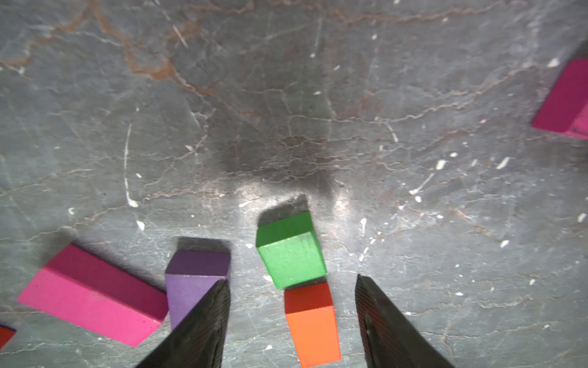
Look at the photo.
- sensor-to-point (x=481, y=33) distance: 8 centimetres
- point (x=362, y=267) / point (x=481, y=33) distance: 12 centimetres
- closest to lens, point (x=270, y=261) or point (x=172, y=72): Point (x=172, y=72)
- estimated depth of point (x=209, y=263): 11 centimetres
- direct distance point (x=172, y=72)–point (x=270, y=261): 9 centimetres
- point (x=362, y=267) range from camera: 13 centimetres
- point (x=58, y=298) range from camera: 10 centimetres
